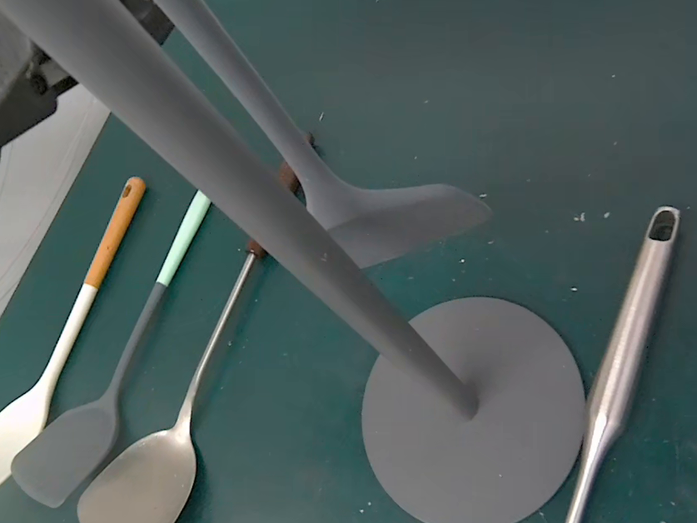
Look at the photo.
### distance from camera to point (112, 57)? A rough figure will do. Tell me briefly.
Somewhere near 130 millimeters.

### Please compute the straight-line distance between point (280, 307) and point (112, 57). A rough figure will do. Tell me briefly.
Roughly 346 millimeters.

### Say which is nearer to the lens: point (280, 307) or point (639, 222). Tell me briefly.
Should be point (639, 222).

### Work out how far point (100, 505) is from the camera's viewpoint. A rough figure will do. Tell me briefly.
It's 422 millimeters away.

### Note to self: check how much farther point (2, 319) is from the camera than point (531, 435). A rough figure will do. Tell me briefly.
My estimate is 332 millimeters.

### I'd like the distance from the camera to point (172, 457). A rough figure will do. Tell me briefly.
That's 442 millimeters.

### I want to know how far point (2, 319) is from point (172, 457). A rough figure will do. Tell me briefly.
My estimate is 372 millimeters.

